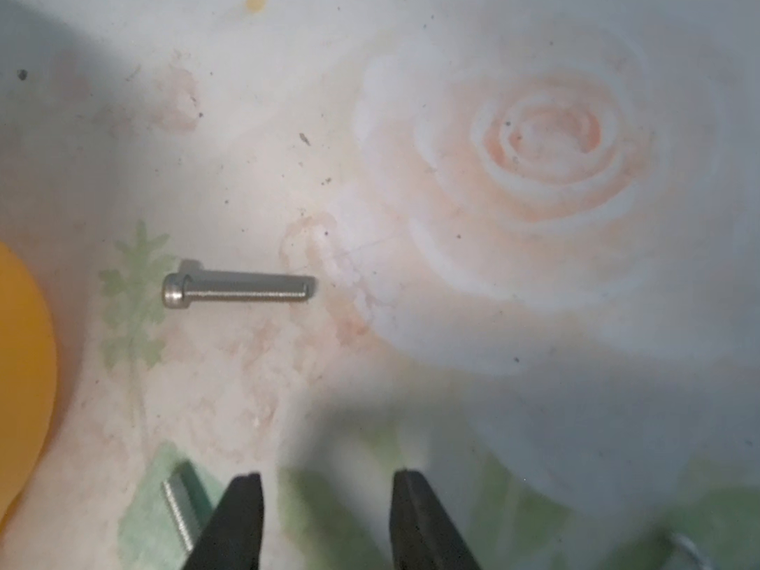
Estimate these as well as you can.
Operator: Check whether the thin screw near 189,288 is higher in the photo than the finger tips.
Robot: yes
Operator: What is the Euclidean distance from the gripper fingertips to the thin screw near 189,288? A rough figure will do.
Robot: about 6 centimeters
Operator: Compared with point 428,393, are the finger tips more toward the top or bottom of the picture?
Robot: bottom
